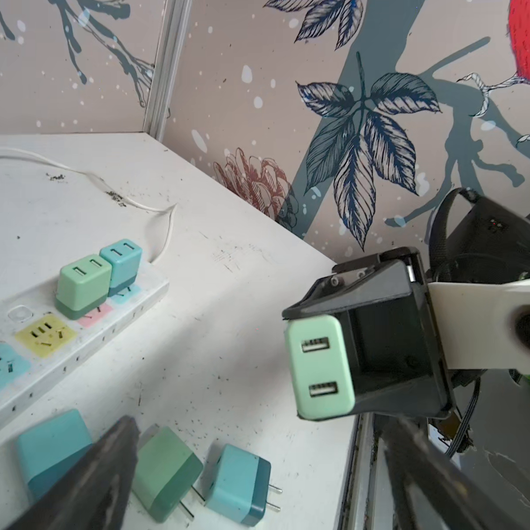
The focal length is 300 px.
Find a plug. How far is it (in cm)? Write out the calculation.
Location: (322, 381)
Edge pixels: (291, 372), (347, 362)
Size in pixels = sqrt((347 - 291)^2 + (372 - 362)^2) = 57 px
True size ≈ 2.5 cm
Depth = focal length * true size / size in pixels = 300 * 2.5 / 57 = 13.2 cm
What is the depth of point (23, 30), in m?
0.50
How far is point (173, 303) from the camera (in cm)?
39.0
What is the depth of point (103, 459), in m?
0.07
